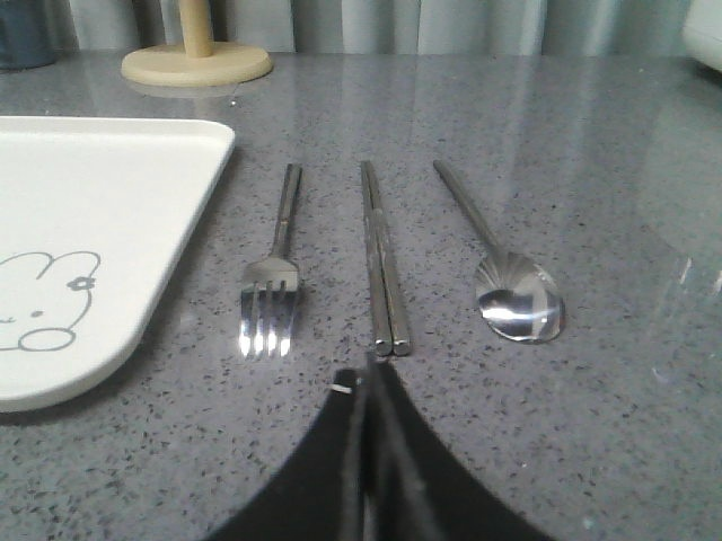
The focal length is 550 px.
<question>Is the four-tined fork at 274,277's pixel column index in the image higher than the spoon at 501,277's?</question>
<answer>No</answer>
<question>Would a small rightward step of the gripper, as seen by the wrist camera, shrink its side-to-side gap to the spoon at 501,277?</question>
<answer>Yes</answer>
